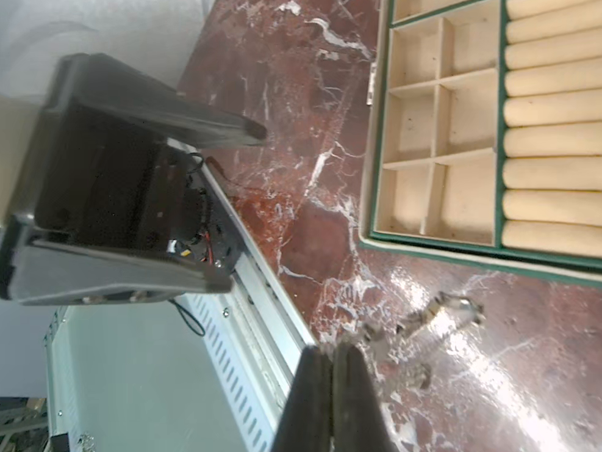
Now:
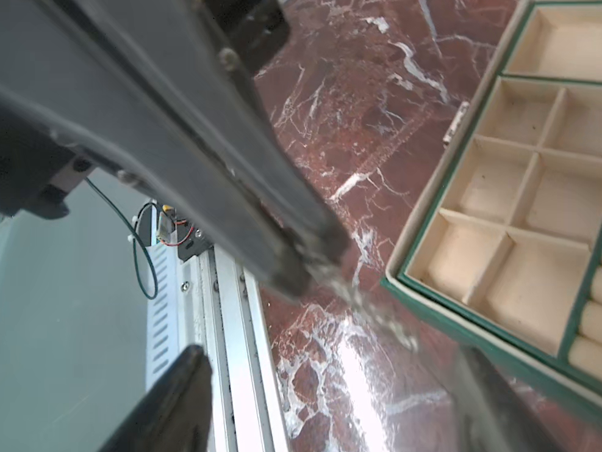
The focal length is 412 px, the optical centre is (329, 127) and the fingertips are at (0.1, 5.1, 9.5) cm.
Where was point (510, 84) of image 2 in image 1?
[401, 31]
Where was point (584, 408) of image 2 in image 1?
[523, 275]
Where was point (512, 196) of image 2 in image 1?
[431, 129]
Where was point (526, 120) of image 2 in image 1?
[425, 54]
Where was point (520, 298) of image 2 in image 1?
[462, 208]
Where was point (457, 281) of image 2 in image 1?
[416, 215]
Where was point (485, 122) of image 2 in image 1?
[393, 73]
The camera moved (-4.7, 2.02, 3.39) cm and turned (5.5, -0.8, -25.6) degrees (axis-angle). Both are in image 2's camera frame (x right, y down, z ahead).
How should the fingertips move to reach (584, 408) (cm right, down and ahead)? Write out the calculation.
Same point in image 1: (523, 275)
Lens distortion: small
Corrected for the turn = (523, 275) rotated by (-5.5, 0.8, 25.6) degrees = (443, 397)
Shift in x = 443 - 584 = -141 px
Pixels from centre = 443 - 329 = 114 px
Depth = (focal length · move right - pixels from centre · move ahead) / shift = (412 · (-4.7) - 114 · 3.39) / (-141) = (-1936.4 - 386.46) / (-141) = -2322.86 / (-141) = 16.5 cm
Right of the camera ≈ 10.3 cm
Down from the camera ≈ 10.5 cm
From the fingertips = (right, down, depth) - fingertips = (10.3, 10.5, 16.5) - (0.1, 5.1, 9.5) = (10.2, 5.4, 7.0) cm
Between the fingers? no
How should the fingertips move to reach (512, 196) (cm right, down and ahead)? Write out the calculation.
Same point in image 1: (431, 129)
Lens distortion: small
Corrected for the turn = (431, 129) rotated by (-5.5, 0.8, 25.6) degrees = (418, 213)
Shift in x = 418 - 512 = -94 px
Pixels from centre = 418 - 329 = 89 px
Depth = (focal length · move right - pixels from centre · move ahead) / shift = (412 · (-4.7) - 89 · 3.39) / (-94) = (-1936.4 - 301.71) / (-94) = -2238.11 / (-94) = 23.8 cm
Right of the camera ≈ 10.6 cm
Down from the camera ≈ 3.8 cm
From the fingertips = (right, down, depth) - fingertips = (10.6, 3.8, 23.8) - (0.1, 5.1, 9.5) = (10.5, -1.3, 14.3) cm
Between the fingers? no
